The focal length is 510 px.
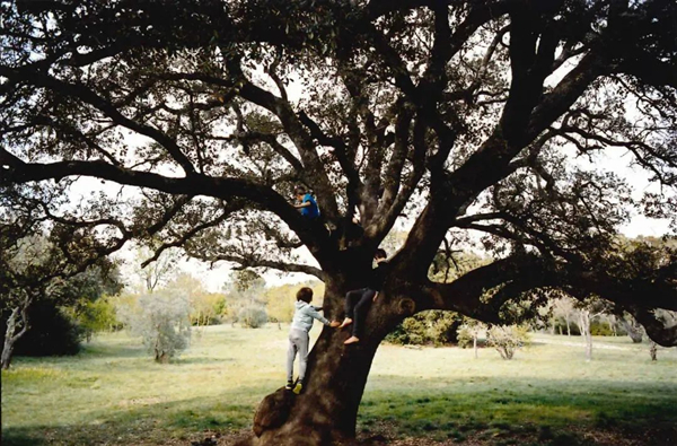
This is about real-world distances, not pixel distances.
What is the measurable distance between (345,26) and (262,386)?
1542 cm

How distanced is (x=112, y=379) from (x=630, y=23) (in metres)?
19.2

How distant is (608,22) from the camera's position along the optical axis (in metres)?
7.30

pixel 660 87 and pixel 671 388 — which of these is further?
pixel 671 388

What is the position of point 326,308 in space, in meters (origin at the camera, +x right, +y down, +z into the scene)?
(-0.20, 1.48, 8.87)

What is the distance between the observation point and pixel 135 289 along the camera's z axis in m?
35.8

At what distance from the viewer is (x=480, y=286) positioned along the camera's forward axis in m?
8.37

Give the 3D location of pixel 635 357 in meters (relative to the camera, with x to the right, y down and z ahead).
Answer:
(15.27, 6.89, 26.44)

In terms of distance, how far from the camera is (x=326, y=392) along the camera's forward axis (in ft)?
26.1

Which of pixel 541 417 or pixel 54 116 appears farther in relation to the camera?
pixel 541 417

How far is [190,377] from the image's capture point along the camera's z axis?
2039cm

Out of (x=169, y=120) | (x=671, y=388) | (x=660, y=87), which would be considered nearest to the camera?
(x=660, y=87)

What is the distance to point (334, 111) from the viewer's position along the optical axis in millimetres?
9711

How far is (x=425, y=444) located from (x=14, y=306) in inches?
626

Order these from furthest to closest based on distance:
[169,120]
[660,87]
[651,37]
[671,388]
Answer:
[671,388], [169,120], [660,87], [651,37]

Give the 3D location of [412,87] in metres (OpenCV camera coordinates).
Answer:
(0.92, -1.69, 6.43)

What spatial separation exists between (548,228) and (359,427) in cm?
563

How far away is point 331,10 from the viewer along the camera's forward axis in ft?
17.2

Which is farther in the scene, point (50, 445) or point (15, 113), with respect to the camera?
point (50, 445)

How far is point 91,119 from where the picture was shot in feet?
30.5

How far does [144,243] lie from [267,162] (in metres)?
3.47

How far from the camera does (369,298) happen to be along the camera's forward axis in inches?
325

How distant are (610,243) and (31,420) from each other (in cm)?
1323
